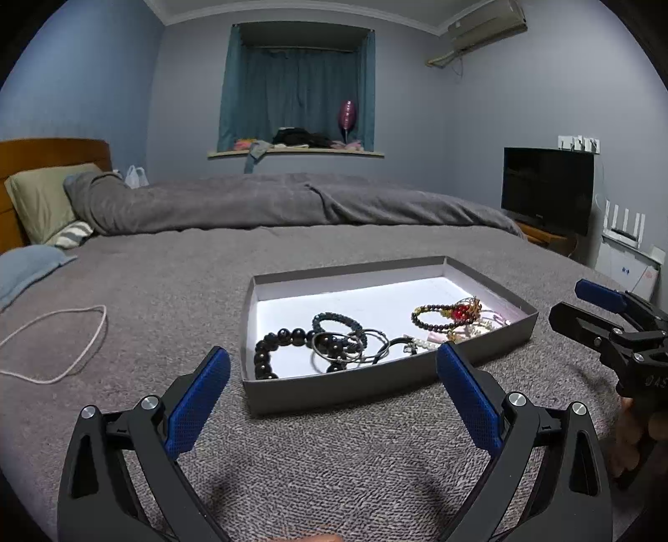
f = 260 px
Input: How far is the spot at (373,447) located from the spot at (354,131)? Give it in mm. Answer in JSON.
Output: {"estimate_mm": 2916}
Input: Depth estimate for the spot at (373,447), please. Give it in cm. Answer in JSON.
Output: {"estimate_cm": 13.3}
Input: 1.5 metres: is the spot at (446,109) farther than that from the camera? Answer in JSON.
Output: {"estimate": true}
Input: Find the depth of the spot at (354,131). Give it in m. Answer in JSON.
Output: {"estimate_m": 2.502}
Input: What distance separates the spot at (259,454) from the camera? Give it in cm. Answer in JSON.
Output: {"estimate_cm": 12.6}
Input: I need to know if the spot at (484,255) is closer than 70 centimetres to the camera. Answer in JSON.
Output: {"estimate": true}
